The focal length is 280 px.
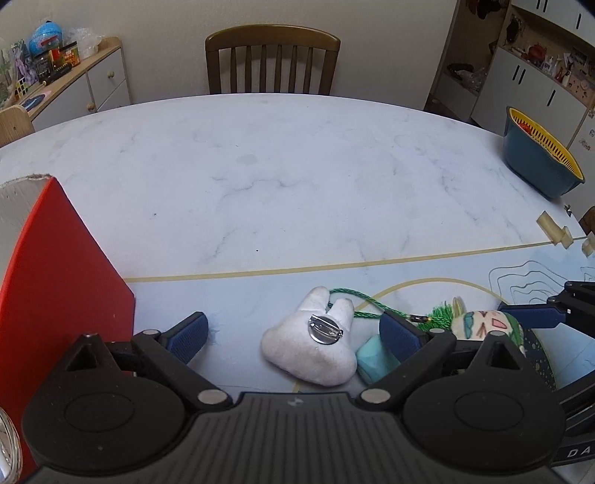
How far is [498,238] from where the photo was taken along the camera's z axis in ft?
0.792

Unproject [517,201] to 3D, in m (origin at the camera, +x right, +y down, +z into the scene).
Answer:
(0.309, -0.064, 0.290)

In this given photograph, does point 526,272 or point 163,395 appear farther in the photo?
point 526,272

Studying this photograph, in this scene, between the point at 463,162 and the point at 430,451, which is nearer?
the point at 430,451

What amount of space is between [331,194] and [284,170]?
53 millimetres

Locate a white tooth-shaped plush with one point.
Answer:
(309, 350)

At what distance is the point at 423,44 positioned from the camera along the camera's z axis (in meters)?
0.829

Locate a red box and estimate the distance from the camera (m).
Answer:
[56, 279], 0.081 m

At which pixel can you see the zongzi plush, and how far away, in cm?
[483, 324], 13.6 cm

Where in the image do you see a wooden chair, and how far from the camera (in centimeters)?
[273,37], 72.9 centimeters

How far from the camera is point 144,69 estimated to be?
0.760 metres

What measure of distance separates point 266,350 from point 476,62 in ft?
9.998

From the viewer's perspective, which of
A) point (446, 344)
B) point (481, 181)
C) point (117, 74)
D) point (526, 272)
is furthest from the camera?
point (117, 74)

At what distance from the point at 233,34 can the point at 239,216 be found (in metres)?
0.814

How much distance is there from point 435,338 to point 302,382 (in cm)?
8.8

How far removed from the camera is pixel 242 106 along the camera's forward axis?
33.9 centimetres

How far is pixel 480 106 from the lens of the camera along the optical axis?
180.1 centimetres

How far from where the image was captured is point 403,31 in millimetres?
788

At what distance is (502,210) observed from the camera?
0.272 meters

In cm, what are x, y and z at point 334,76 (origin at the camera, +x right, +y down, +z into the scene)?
(15.8, -67.6, 94.1)

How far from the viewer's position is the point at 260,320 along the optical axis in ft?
0.563

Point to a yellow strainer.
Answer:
[549,137]

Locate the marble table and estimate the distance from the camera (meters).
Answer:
[279, 168], 0.264 meters
